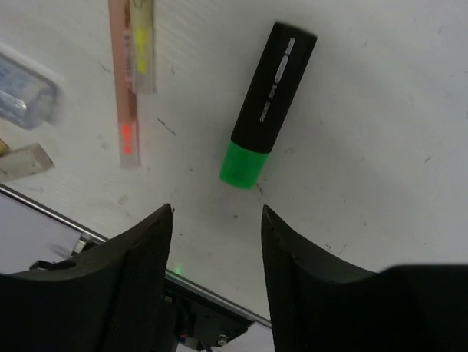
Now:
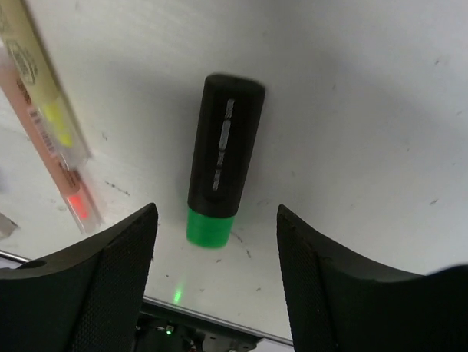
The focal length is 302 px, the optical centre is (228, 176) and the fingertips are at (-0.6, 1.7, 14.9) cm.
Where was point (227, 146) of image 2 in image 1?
[281, 81]
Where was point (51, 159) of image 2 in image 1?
[124, 84]
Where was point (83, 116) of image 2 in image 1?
[162, 49]
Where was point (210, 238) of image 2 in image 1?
[243, 175]
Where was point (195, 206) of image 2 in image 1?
[238, 138]
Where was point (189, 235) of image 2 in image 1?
[223, 173]
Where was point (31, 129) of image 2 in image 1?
[119, 51]
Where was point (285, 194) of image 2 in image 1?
[309, 143]
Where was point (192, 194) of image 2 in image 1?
[238, 127]
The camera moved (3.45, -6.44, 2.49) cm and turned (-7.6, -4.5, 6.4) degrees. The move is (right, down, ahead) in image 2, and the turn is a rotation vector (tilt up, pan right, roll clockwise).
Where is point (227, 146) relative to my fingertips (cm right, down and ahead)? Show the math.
Match in image 1: (281, 81)
Lens distortion: small
Without the rotation = (281, 81) rotated by (7.6, 4.5, -6.4) degrees = (295, 26)
Disparity in y = 26 - 146 = -120 px
Pixels from centre = 26 - 176 = -150 px
Depth = (focal length · move down - pixels from centre · move ahead) / disparity = (302 · (-6.44) - (-150) · 2.49) / (-120) = (-1944.88 - (-373.5)) / (-120) = -1571.38 / (-120) = 13.1 cm
Right of the camera = (x - centre x) · depth / focal length = (227 - 228) · 13.1 / 302 = 0.0 cm
Down from the camera = (y - centre y) · depth / focal length = (146 - 176) · 13.1 / 302 = -1.3 cm
Offset = (right, down, depth) - fingertips = (0.0, -1.3, 13.1) - (-0.6, 1.7, 14.9) = (0.6, -3.0, -1.8) cm
If I closed now, would that point be between the fingertips? no
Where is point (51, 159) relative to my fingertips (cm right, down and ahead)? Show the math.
Match in image 1: (124, 84)
Lens distortion: small
Without the rotation = (124, 84) rotated by (7.6, 4.5, -6.4) degrees = (134, 53)
Disparity in y = 53 - 159 = -106 px
Pixels from centre = 53 - 176 = -123 px
Depth = (focal length · move down - pixels from centre · move ahead) / disparity = (302 · (-6.44) - (-123) · 2.49) / (-106) = (-1944.88 - (-306.27)) / (-106) = -1638.61 / (-106) = 15.5 cm
Right of the camera ≈ -9.3 cm
Down from the camera ≈ -0.9 cm
Offset = (right, down, depth) - fingertips = (-9.3, -0.9, 15.5) - (-0.6, 1.7, 14.9) = (-8.7, -2.6, 0.6) cm
If I closed now, would that point be between the fingertips? no
